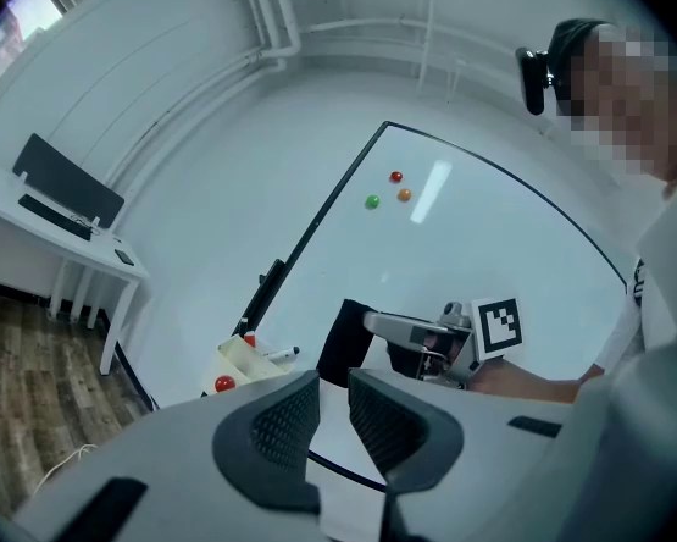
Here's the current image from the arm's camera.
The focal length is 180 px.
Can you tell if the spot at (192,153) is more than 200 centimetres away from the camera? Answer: no
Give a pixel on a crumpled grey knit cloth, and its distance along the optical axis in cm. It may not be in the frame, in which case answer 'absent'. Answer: absent
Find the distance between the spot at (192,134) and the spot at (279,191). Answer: 146.2 centimetres
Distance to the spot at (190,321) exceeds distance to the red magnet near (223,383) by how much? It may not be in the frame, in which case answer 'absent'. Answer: 16.5 centimetres
